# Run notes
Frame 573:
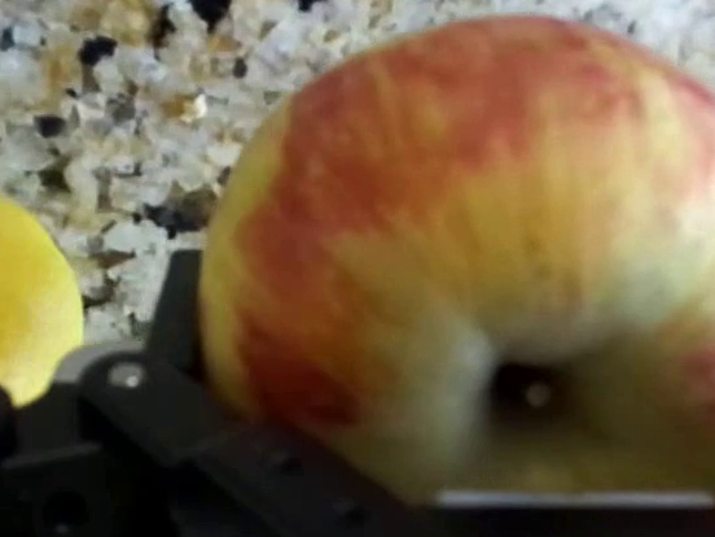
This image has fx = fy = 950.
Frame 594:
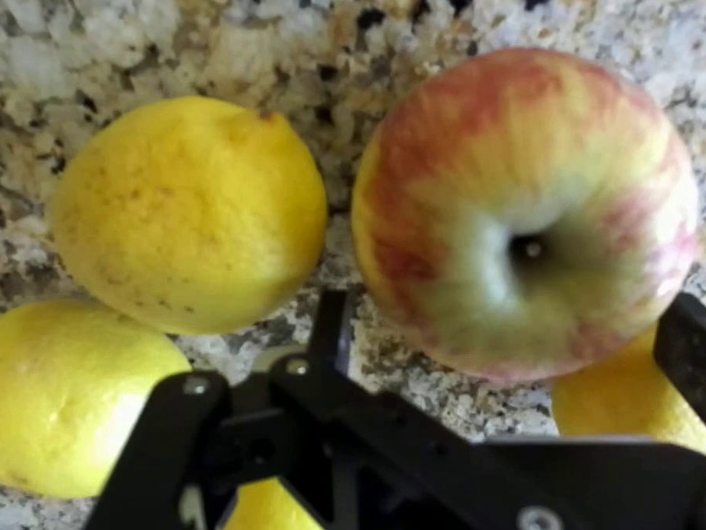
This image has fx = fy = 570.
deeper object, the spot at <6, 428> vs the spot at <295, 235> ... the spot at <6, 428>
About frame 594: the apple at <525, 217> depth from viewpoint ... 11.9 centimetres
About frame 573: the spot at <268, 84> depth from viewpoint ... 20.6 centimetres
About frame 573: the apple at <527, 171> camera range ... 10.0 centimetres
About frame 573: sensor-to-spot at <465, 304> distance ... 10.3 centimetres
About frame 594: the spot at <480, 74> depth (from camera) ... 12.1 centimetres
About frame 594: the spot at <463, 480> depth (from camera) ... 7.6 centimetres
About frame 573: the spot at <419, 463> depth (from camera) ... 11.2 centimetres
